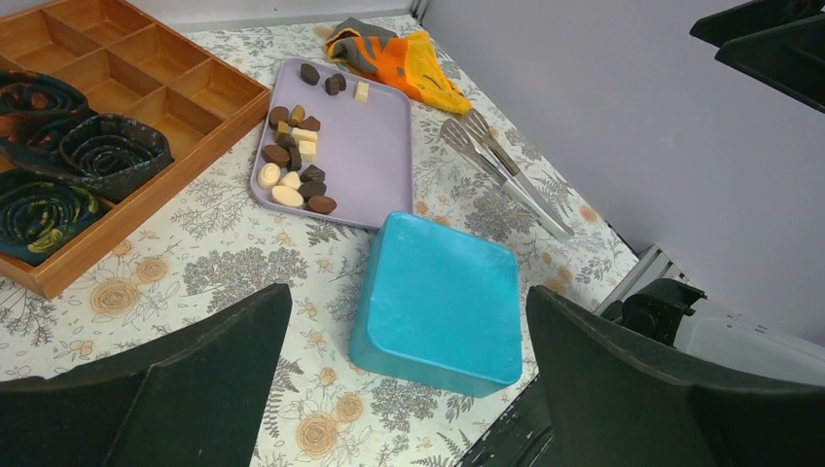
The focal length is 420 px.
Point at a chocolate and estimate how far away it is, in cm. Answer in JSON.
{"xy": [310, 77], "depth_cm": 65.9}
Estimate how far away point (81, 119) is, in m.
0.420
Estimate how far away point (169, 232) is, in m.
0.456
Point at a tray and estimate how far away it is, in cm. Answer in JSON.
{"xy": [365, 135], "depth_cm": 65.4}
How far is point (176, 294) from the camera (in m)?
0.424
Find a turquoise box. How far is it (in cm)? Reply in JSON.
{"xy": [437, 333], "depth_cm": 44.6}
